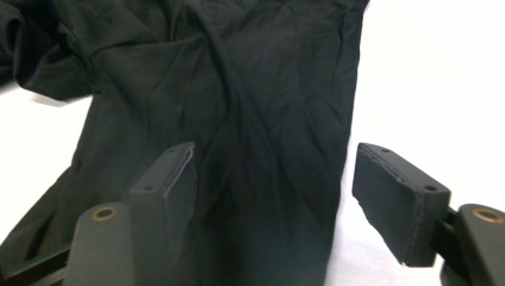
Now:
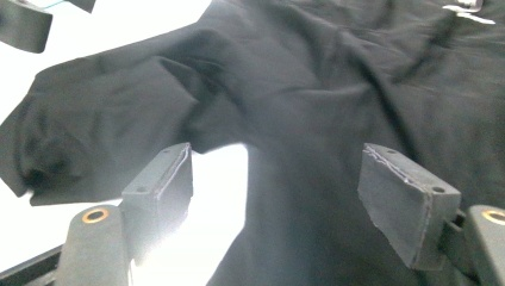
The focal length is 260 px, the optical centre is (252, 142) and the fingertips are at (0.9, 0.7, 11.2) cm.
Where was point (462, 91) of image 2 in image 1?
[283, 31]
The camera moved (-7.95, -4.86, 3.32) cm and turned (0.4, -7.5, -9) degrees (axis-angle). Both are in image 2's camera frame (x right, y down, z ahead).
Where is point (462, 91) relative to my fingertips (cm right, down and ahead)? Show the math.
Match in image 1: (283, 31)
Lens distortion: small
With the camera's turn undone = (283, 31) rotated by (-0.4, 7.5, 9) degrees = (336, 39)
Disparity in x = 336 - 462 = -126 px
Pixels from centre = 336 - 252 = 84 px
Depth = (focal length * move right - pixels from centre * move ahead) / disparity = (260 * (-7.95) - 84 * 3.32) / (-126) = (-2067 - 278.88) / (-126) = -2345.88 / (-126) = 18.6 cm
Right of the camera ≈ 15.2 cm
Down from the camera ≈ -3.8 cm
From the fingertips = (right, down, depth) - fingertips = (15.2, -3.8, 18.6) - (0.9, 0.7, 11.2) = (14.3, -4.5, 7.4) cm
Between the fingers? no
